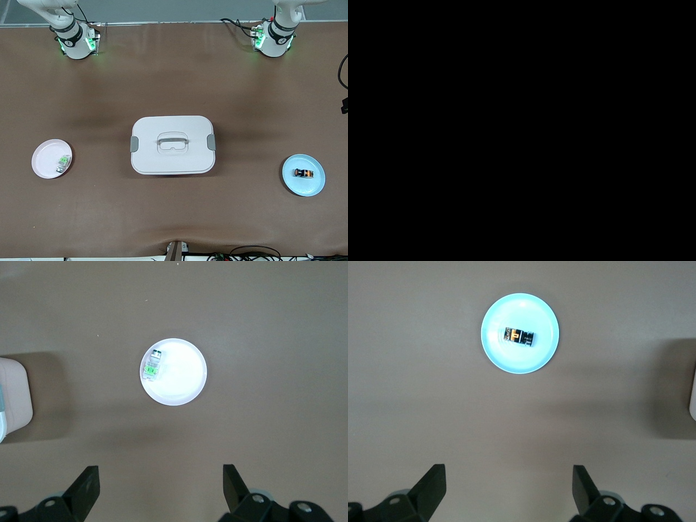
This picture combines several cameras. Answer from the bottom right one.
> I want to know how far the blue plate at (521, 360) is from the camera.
Approximately 21.1 inches.
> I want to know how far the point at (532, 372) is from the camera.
Approximately 21.5 inches.
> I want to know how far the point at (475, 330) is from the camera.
Approximately 21.0 inches.
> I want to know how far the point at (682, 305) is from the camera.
Approximately 19.7 inches.
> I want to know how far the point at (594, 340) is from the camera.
Approximately 20.6 inches.
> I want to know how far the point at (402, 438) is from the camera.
Approximately 23.5 inches.
